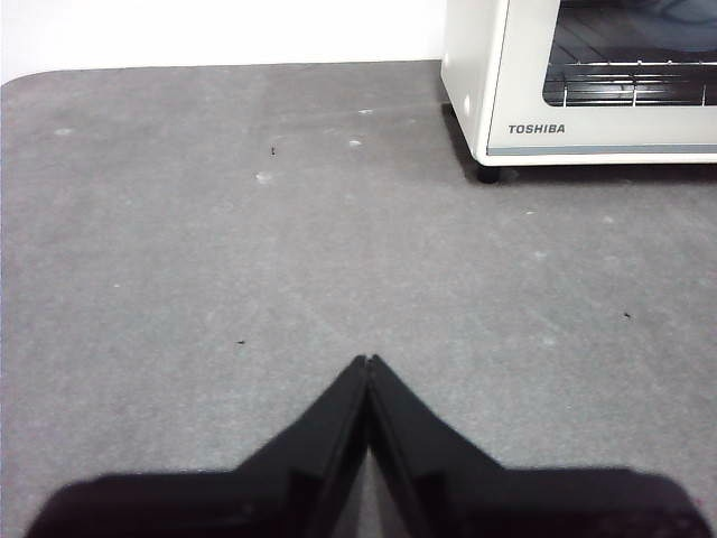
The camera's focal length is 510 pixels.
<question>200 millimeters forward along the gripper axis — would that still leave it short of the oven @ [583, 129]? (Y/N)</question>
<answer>Y.</answer>
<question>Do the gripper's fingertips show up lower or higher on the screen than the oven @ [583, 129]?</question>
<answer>Lower.</answer>
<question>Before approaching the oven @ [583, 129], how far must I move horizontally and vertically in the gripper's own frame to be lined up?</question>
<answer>15.5 centimeters to the right, 3.7 centimeters up.</answer>
